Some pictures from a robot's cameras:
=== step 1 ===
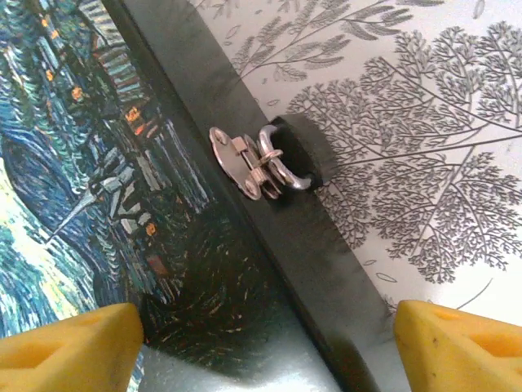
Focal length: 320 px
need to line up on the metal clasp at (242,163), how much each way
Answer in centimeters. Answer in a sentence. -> To point right at the metal clasp at (242,163), I need to shift 0.7 cm to the left and 4.2 cm up.
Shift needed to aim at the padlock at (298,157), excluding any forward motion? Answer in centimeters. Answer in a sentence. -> To aim the arm at the padlock at (298,157), jog it 1.2 cm to the right and 3.6 cm up.
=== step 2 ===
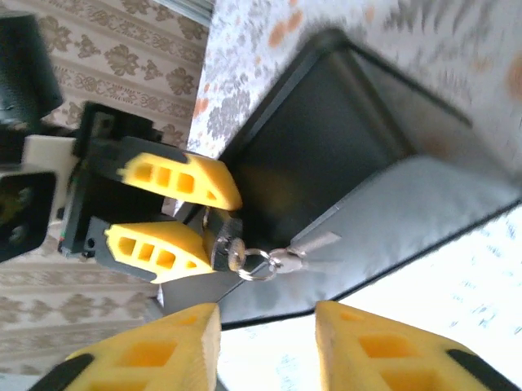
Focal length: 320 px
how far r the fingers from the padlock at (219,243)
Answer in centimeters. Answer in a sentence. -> The gap from the gripper tips to the padlock at (219,243) is around 8.0 cm.
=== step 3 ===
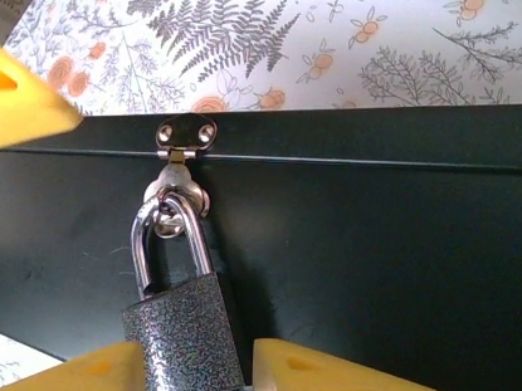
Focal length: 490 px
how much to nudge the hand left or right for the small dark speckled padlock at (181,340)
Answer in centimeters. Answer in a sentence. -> The side-to-side move that centers the gripper on the small dark speckled padlock at (181,340) is 0.4 cm to the left.
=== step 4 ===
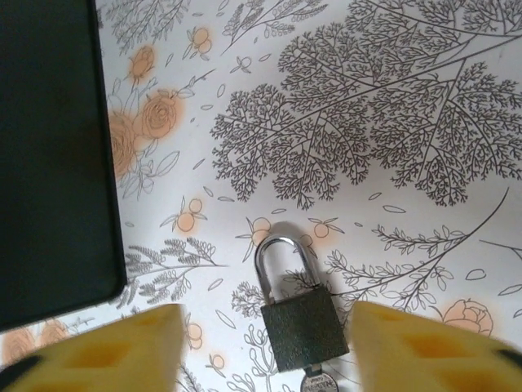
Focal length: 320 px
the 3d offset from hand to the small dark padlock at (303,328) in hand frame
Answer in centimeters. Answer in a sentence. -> The move that takes the tool tip to the small dark padlock at (303,328), in its own frame, is 1.7 cm to the right, 4.1 cm down and 3.3 cm forward.
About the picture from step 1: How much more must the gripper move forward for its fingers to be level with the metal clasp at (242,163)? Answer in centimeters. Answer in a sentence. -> The metal clasp at (242,163) lies ahead of the gripper tips, along the gripper axis, by 1.7 cm.
